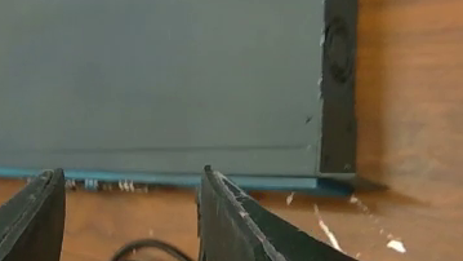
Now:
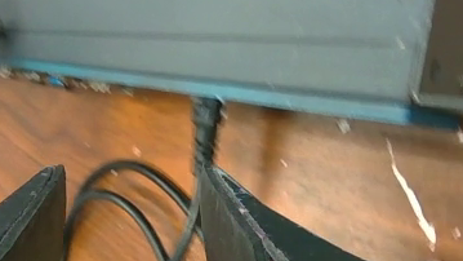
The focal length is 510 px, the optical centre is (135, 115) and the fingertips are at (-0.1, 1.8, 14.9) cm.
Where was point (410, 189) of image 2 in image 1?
[330, 232]
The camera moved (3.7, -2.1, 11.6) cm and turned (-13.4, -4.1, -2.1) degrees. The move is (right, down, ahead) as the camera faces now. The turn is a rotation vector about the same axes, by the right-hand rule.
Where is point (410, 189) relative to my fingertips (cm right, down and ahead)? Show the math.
In image 1: (330, 232)
Lens distortion: small
Without the rotation = (330, 232) rotated by (13.4, 4.1, 2.1) degrees = (365, 120)
Parallax in y = 120 − 189 = -69 px
Pixels from centre = 120 − 115 = 5 px
Depth = (focal length × move down − pixels from centre × move ahead) / parallax = (510 × (-2.1) − 5 × 11.6) / (-69) = (-1071 − 58) / (-69) = -1129 / (-69) = 16.4 cm
Right of the camera ≈ 9.0 cm
Down from the camera ≈ 2.4 cm
Offset = (right, down, depth) − fingertips = (9.0, 2.4, 16.4) − (-0.1, 1.8, 14.9) = (9.1, 0.6, 1.5) cm
Between the fingers? no
